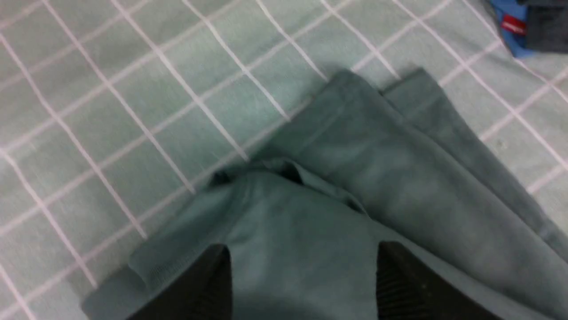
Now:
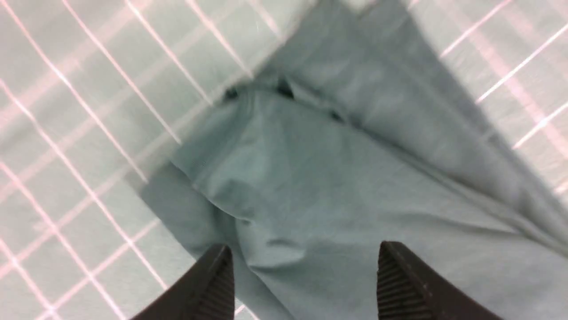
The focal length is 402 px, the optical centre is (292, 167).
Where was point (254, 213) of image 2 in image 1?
out of view
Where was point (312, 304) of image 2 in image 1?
out of view
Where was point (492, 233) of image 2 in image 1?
out of view
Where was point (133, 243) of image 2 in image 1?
out of view
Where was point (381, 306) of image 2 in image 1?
on the gripper
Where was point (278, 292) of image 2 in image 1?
out of view
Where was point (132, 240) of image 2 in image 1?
out of view
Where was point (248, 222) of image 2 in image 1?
out of view
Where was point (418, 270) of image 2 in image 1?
on the gripper
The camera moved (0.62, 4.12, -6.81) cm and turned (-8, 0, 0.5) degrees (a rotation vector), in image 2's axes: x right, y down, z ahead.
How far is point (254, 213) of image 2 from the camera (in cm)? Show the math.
In image 1: out of view, so can't triangulate
Estimated depth: about 26.3 cm
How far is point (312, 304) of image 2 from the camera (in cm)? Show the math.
In image 1: out of view, so can't triangulate
Estimated depth: about 26.3 cm
